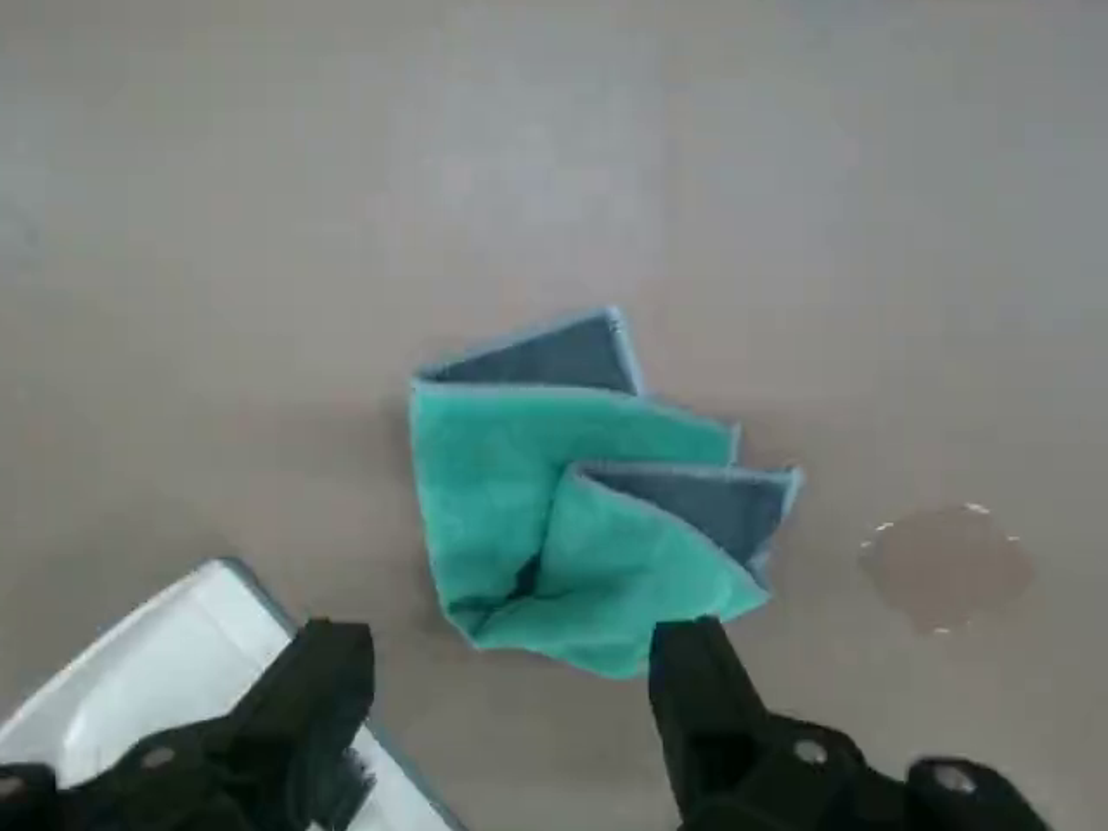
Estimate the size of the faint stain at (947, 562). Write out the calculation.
Physical span ≈ 6.1 cm
Endpoints: (883, 599), (1004, 530)
Span in the image = √((1004 − 883)² + (599 − 530)²) = 139 px
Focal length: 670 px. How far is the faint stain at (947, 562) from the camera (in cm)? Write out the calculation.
Distance from the camera = focal length × physical span ÷ span in the image = 670 × 6.1 ÷ 139 = 29.4 cm
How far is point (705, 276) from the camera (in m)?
0.272
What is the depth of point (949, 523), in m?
0.292
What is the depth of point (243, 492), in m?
0.290
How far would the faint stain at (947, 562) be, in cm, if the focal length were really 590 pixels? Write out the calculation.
Distance from the camera = focal length × physical span ÷ span in the image = 590 × 6.1 ÷ 139 = 25.9 cm
